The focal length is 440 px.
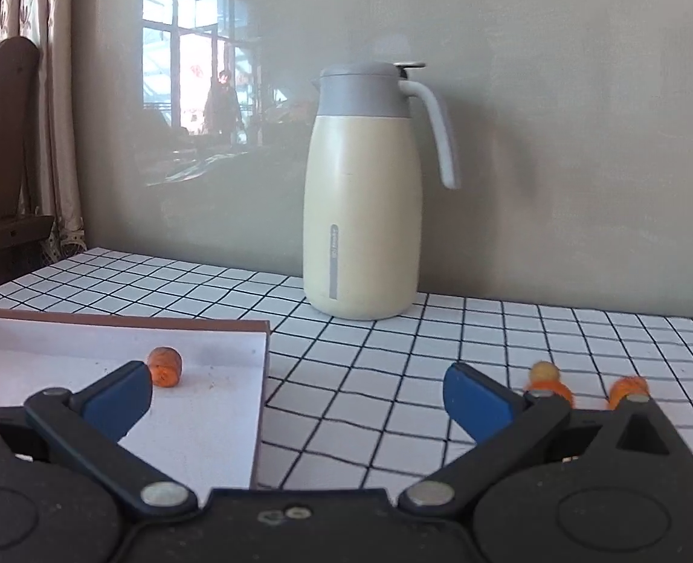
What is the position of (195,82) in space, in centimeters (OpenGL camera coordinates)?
(-22.1, 29.8, -60.2)

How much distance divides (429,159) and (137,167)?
0.471m

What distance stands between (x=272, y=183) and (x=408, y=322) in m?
0.282

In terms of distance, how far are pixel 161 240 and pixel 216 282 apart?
0.197 metres

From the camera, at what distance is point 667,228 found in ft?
1.573

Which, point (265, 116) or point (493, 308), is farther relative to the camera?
point (265, 116)

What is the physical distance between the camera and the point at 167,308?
492 mm

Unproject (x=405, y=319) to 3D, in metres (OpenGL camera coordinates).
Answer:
(0.065, -0.042, -0.493)

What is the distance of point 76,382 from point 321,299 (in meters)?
0.267

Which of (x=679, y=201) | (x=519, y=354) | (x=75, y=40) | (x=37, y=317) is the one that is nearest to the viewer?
(x=37, y=317)

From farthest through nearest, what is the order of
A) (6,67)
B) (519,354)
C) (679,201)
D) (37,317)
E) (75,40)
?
(75,40)
(6,67)
(679,201)
(519,354)
(37,317)

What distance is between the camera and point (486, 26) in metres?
0.473

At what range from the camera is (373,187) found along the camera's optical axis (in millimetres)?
441

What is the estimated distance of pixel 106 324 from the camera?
359 mm

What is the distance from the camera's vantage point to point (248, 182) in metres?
0.627

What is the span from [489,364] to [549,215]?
23.5cm

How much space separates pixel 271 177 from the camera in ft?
2.020

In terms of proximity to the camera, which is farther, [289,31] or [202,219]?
[202,219]

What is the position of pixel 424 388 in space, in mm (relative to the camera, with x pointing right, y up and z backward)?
(66, -90, -368)

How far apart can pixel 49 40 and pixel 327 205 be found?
24.46 inches

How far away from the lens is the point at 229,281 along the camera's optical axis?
58.0 centimetres

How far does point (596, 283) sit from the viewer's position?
0.530m

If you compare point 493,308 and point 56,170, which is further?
point 56,170
